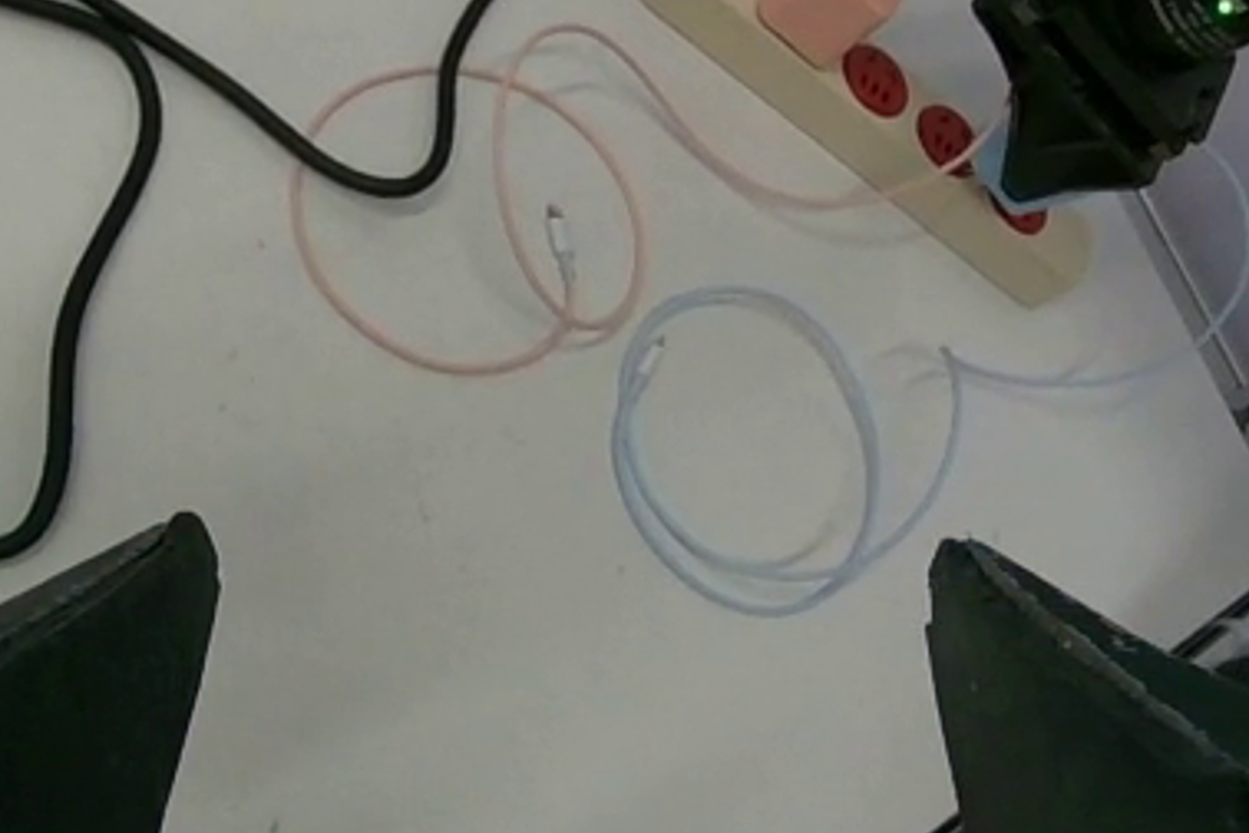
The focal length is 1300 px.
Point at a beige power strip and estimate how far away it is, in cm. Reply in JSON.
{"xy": [870, 117], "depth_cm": 57.0}
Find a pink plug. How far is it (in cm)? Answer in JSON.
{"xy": [827, 4], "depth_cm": 53.1}
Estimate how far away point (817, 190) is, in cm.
57.8
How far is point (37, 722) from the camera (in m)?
0.10
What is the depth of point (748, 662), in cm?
46.9
